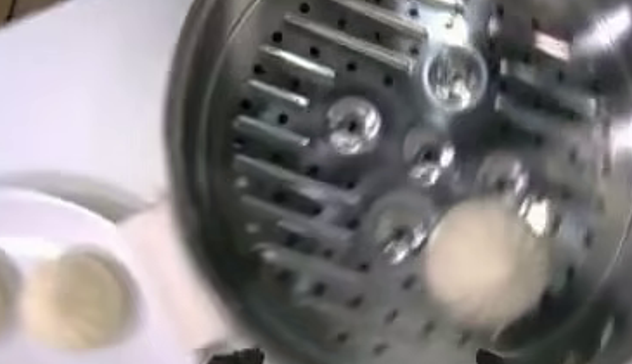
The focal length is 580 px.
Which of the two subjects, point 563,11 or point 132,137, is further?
point 132,137

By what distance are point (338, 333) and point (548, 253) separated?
5.75 inches

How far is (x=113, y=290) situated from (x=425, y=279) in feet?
0.891

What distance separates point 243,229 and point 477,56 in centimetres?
18.4

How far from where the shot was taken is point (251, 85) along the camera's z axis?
365 millimetres

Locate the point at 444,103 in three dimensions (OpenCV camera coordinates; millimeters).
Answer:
(81, -49, 365)

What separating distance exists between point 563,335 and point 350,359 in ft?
0.443

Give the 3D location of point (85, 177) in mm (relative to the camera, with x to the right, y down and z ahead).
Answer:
(-198, -3, 505)

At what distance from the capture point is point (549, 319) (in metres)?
0.357

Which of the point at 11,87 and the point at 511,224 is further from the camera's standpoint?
the point at 11,87

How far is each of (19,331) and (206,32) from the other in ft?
1.098

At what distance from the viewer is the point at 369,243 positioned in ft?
1.203

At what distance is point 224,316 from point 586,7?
291mm

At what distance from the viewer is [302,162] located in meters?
0.366

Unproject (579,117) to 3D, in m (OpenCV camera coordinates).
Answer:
(0.170, -0.042, 0.367)

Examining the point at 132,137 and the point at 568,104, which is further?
the point at 132,137

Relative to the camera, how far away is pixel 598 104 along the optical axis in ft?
1.205

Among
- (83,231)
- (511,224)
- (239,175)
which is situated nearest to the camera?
(511,224)

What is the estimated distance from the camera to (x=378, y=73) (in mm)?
364

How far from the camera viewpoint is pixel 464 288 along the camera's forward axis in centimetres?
32.6

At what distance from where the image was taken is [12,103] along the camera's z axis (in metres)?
0.508

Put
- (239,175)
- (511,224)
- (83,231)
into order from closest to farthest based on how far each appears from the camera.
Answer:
1. (511,224)
2. (239,175)
3. (83,231)

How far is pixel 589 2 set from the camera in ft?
1.186
